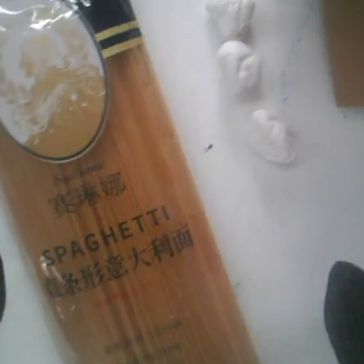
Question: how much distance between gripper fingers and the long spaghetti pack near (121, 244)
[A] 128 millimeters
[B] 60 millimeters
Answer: B

